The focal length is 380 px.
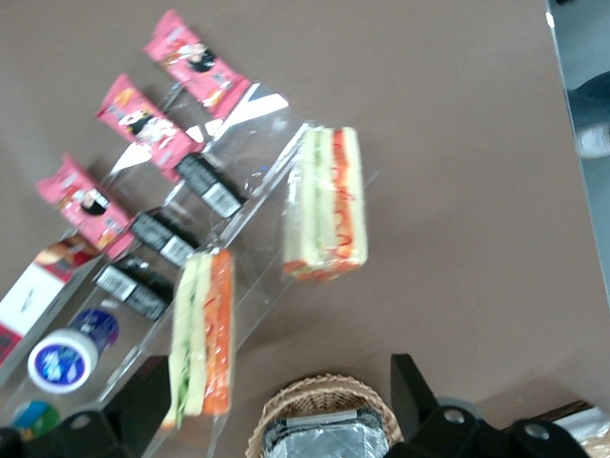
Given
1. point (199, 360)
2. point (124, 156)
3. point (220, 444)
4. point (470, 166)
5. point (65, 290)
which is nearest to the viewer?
point (199, 360)

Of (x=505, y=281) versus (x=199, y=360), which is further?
(x=505, y=281)

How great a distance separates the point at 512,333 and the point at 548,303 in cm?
7.0

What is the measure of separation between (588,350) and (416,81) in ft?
1.622

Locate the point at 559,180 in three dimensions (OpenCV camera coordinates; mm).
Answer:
(369, -70, 545)

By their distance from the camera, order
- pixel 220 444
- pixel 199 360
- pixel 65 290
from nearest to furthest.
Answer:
1. pixel 199 360
2. pixel 65 290
3. pixel 220 444

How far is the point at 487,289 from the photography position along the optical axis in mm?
563

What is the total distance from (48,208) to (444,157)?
0.536 meters

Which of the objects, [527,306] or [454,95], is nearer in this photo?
[454,95]

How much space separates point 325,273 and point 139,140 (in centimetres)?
27.6

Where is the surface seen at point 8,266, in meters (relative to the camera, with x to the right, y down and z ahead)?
(-0.394, 0.050, 0.506)

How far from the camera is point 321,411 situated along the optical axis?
0.521 metres

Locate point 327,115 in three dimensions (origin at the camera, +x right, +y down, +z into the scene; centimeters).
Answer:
(3.0, -15.1, 50.7)

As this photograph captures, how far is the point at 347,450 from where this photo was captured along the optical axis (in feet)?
1.592

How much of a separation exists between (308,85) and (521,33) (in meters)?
0.298

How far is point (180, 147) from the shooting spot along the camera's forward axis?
438 mm

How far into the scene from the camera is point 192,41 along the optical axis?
421 millimetres

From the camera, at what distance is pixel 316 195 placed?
0.307 meters

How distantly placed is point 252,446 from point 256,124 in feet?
1.404

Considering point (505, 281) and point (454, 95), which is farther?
point (505, 281)

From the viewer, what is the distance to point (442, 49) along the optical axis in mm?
505

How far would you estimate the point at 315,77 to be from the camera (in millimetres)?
499

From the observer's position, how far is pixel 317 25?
0.489m
